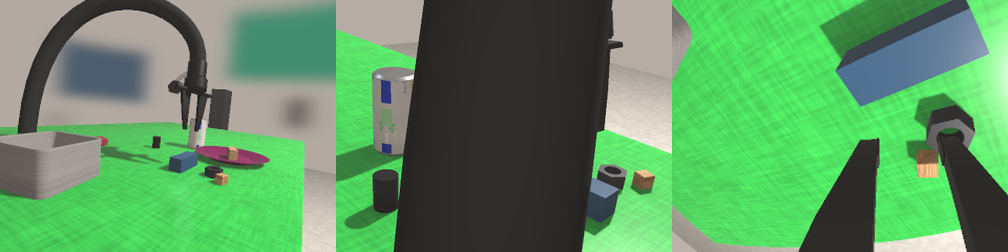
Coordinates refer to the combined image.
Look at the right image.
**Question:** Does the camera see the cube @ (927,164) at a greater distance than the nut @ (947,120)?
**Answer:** Yep

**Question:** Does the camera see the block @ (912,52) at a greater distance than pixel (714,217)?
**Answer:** Nope

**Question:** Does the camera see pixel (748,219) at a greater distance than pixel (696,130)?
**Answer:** Yep

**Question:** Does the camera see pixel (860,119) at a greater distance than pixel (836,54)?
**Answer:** Yep

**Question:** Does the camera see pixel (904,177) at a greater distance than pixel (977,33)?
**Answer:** Yep

